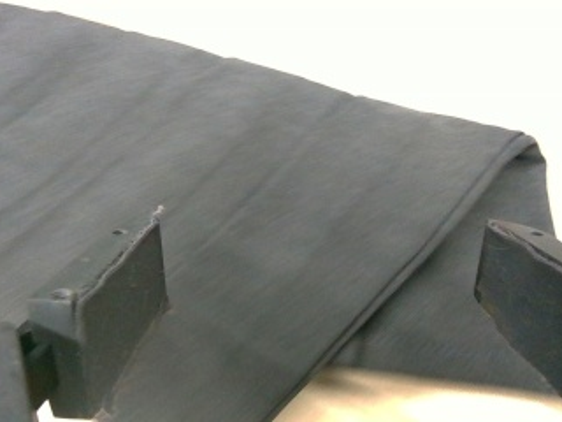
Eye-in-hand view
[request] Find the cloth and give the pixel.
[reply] (250, 218)
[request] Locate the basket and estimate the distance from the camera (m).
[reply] The camera can't see the basket from here.
